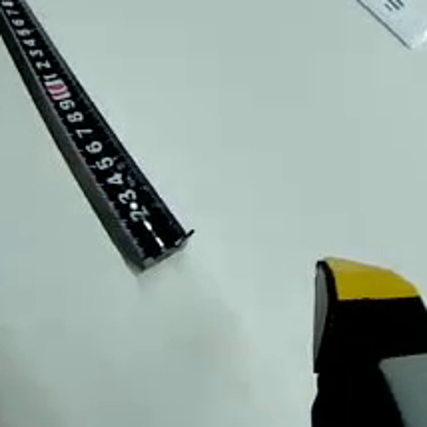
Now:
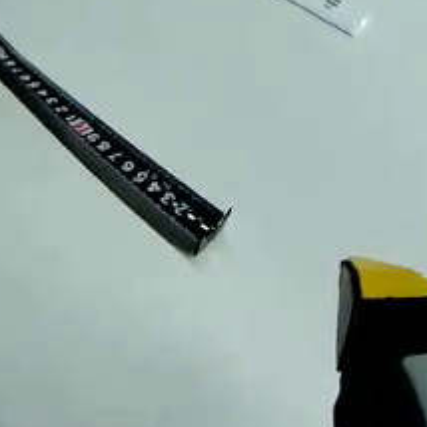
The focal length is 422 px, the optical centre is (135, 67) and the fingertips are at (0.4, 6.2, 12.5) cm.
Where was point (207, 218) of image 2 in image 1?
[165, 233]
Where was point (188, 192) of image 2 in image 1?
[152, 195]
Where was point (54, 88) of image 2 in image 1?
[44, 40]
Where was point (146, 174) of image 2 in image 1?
[112, 161]
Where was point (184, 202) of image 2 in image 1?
[145, 206]
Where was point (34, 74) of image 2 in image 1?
[29, 20]
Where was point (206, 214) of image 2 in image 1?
[165, 228]
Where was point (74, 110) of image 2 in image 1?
[57, 69]
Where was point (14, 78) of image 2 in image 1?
[6, 21]
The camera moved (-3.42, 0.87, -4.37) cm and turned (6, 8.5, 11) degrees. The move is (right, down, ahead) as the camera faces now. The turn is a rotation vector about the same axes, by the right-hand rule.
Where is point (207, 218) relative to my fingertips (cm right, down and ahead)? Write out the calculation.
Same point in image 1: (165, 233)
Lens distortion: large, but it mostly cancels out here
Without the rotation = (165, 233) rotated by (-6, -8.5, -11) degrees = (139, 282)
Shift in x = 139 − 207 = -68 px
Pixels from centre = 139 − 135 = 4 px
Depth = (focal length × move right − pixels from centre × move ahead) ÷ shift = (422 × (-3.42) − 4 × (-4.37)) ÷ (-68) = (-1443.24 − (-17.48)) ÷ (-68) = -1425.76 ÷ (-68) = 21.0 cm
Right of the camera ≈ 3.8 cm
Down from the camera ≈ 7.9 cm
Offset = (right, down, depth) − fingertips = (3.8, 7.9, 21.0) − (0.4, 6.2, 12.5) = (3.4, 1.7, 8.5) cm
Is that point where the fingertips would close? no
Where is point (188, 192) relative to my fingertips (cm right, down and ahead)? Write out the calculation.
Same point in image 1: (152, 195)
Lens distortion: small
Without the rotation = (152, 195) rotated by (-6, -8.5, -11) degrees = (119, 245)
Shift in x = 119 − 188 = -69 px
Pixels from centre = 119 − 135 = -16 px
Depth = (focal length × move right − pixels from centre × move ahead) ÷ shift = (422 × (-3.42) − (-16) × (-4.37)) ÷ (-69) = (-1443.24 − 69.92) ÷ (-69) = -1513.16 ÷ (-69) = 21.9 cm
Right of the camera ≈ 2.9 cm
Down from the camera ≈ 6.7 cm
Offset = (right, down, depth) − fingertips = (2.9, 6.7, 21.9) − (0.4, 6.2, 12.5) = (2.5, 0.5, 9.4) cm
Is that point where the fingertips would close? no
